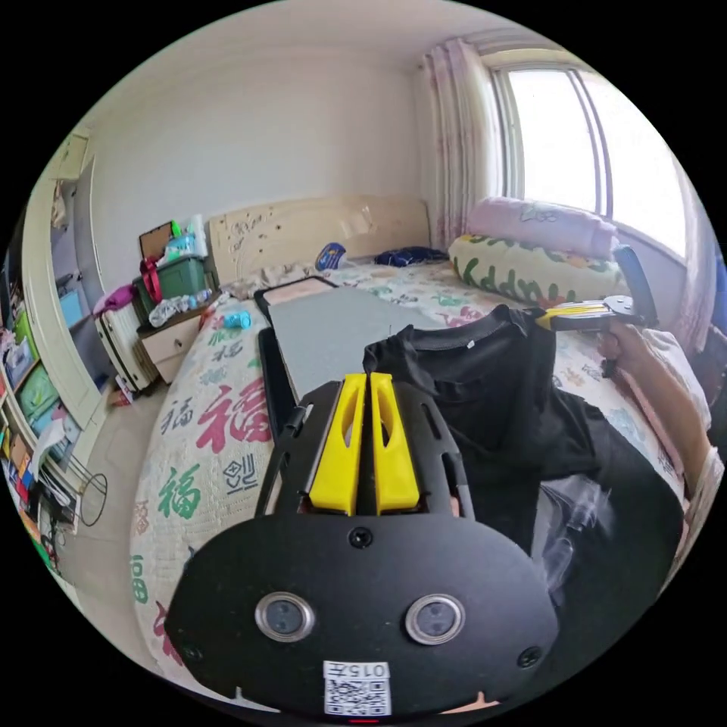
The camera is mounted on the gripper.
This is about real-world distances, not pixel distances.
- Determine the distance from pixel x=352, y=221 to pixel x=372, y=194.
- Around 0.46 metres.
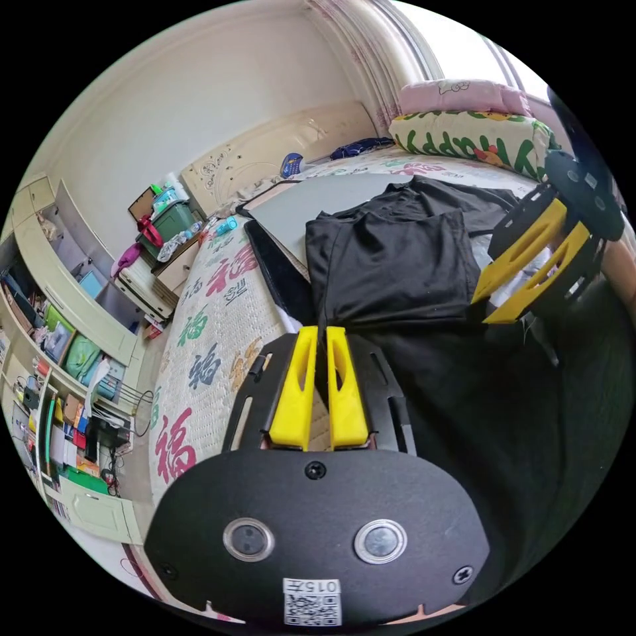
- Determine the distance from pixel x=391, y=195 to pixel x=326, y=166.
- Around 1.51 metres.
